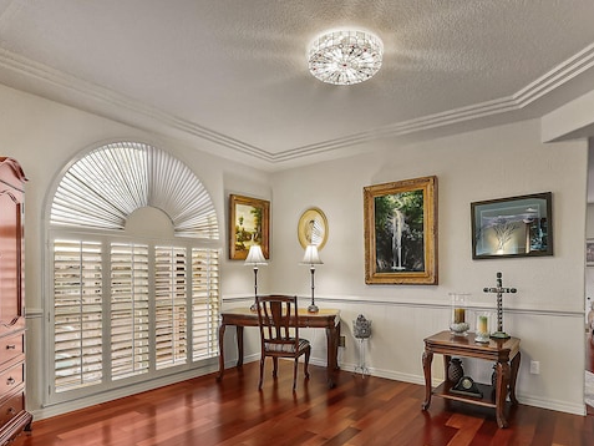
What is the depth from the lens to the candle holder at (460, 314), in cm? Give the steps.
Edge pixels: (461, 293), (459, 335)
True span across the view ≈ 38.4 cm
Span in pixels = sqrt((461 - 459)^2 + (335 - 293)^2) = 42 px
Focal length ≈ 390 px
Distance from the camera = focal length * true span / span in pixels = 390 * 38.4 / 42 = 356.6 cm
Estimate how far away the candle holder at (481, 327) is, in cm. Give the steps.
Edge pixels: (483, 311), (482, 343)
True span across the view ≈ 26.9 cm
Span in pixels = sqrt((483 - 482)^2 + (343 - 311)^2) = 32 px
Distance from the camera = focal length * true span / span in pixels = 390 * 26.9 / 32 = 327.8 cm
